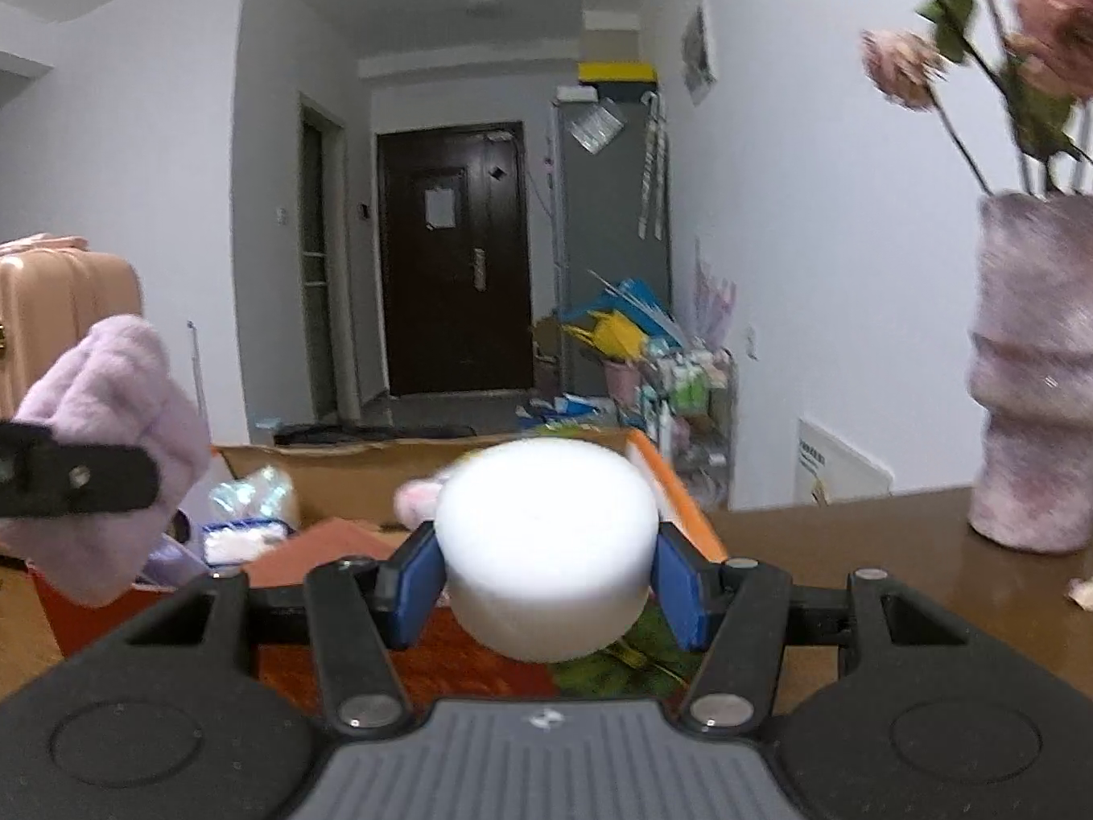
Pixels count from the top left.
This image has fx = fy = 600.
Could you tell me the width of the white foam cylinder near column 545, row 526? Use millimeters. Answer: ~48 mm
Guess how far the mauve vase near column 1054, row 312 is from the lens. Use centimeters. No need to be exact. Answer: ~27 cm
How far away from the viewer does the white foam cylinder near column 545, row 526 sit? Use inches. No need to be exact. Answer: ~5 in
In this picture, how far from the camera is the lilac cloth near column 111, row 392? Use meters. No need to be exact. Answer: ~0.15 m
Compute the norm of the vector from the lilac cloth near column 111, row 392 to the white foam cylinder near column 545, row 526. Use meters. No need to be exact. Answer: ~0.14 m
